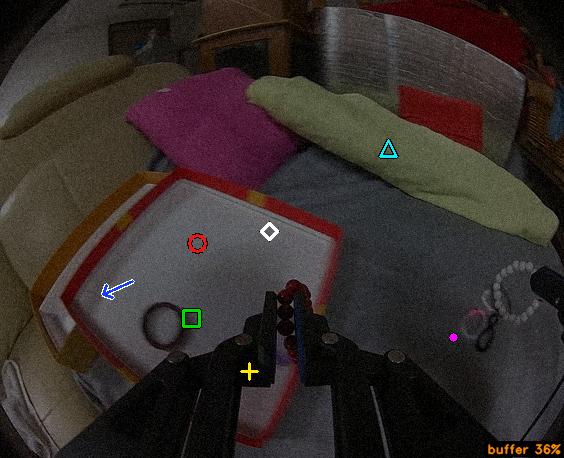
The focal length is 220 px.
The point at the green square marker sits 19.6 cm from the camera.
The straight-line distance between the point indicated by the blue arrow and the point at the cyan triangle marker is 49.8 cm.
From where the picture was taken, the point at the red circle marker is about 25.5 cm away.
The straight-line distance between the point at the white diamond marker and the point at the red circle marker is 9.6 cm.
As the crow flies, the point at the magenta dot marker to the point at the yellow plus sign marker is 26.0 cm.
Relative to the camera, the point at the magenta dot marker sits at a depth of 18.4 cm.
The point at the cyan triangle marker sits 34.2 cm from the camera.
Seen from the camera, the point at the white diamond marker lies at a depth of 28.7 cm.
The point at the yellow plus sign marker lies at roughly 6.8 cm from the camera.
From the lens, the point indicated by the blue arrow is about 18.6 cm away.
